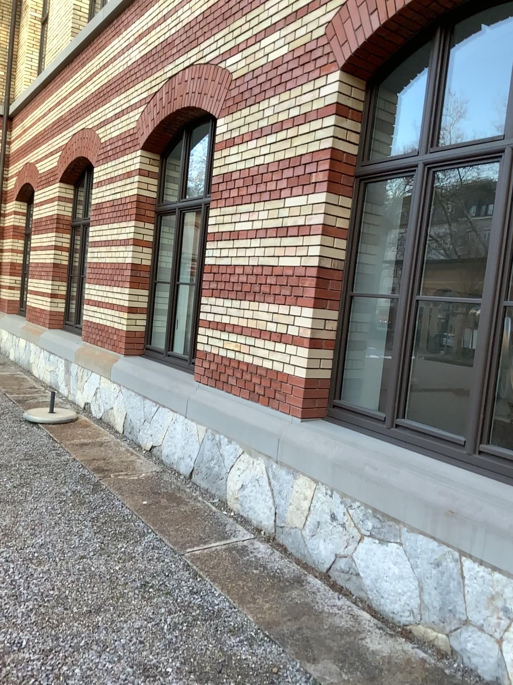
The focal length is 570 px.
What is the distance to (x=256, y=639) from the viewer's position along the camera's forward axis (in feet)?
8.96

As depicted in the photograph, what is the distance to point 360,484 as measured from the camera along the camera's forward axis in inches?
128

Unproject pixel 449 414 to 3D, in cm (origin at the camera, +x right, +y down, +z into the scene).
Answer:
(108, 45, 317)

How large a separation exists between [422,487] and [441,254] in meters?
1.37

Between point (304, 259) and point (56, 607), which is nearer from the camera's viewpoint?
point (56, 607)

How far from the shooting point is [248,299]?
4.47 meters

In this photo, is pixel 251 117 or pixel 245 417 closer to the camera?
pixel 245 417

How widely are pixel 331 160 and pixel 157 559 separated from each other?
9.19ft

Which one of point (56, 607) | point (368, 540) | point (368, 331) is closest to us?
point (56, 607)

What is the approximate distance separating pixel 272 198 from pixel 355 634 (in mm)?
2917

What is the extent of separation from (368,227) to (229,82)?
1.88 metres

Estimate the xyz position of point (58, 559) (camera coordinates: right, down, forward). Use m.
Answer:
(-1.16, 1.32, 3.34)

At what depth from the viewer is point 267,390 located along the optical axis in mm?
4215

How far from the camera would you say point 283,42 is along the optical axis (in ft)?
13.9

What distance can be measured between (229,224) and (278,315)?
1.07 m

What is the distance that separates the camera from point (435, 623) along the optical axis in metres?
2.78

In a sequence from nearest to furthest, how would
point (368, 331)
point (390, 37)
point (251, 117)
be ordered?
point (390, 37), point (368, 331), point (251, 117)

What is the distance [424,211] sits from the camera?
135 inches

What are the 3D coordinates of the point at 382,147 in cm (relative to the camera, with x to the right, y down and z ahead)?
(94, -139, 419)

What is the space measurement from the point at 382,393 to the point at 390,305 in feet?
2.48

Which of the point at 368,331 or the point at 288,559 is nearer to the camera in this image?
the point at 288,559

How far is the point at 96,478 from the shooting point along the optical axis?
15.6 feet

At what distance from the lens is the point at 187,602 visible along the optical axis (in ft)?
9.86
